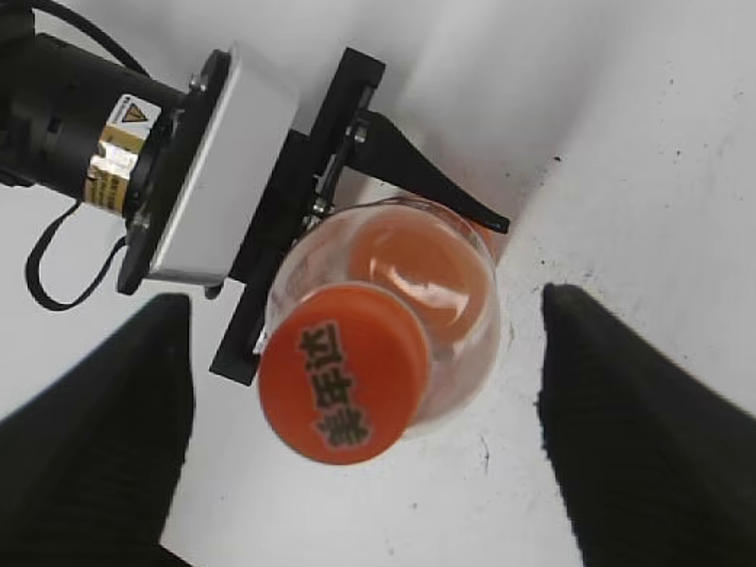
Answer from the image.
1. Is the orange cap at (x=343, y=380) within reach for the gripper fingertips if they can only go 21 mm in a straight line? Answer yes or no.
yes
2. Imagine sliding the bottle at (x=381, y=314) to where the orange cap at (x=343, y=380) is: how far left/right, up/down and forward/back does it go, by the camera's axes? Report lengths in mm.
left by 7 mm, down by 11 mm and back by 4 mm
